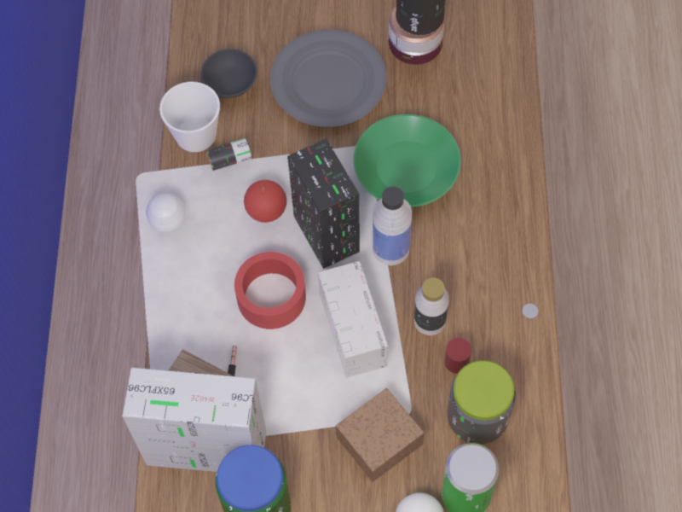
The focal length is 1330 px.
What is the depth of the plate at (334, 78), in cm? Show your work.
Physical size ≈ 17.8 cm
Endpoints: (270, 78), (385, 78)
Apparent size = 385 − 270 = 115 px
Depth = focal length × physical size ÷ apparent size = 1330 × 17.8 ÷ 115 = 205.9 cm
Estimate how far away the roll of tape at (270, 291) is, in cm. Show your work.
Physical size ≈ 10.9 cm
Endpoints: (270, 252), (270, 328)
Apparent size = 328 − 252 = 76 px
Depth = focal length × physical size ÷ apparent size = 1330 × 10.9 ÷ 76 = 190.8 cm
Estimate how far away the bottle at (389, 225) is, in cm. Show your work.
Physical size ≈ 5.2 cm
Endpoints: (372, 225), (410, 225)
Apparent size = 410 − 372 = 38 px
Depth = focal length × physical size ÷ apparent size = 1330 × 5.2 ÷ 38 = 182.0 cm
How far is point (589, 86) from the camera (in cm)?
291.0
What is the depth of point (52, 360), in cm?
264.6
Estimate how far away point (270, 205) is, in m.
1.908
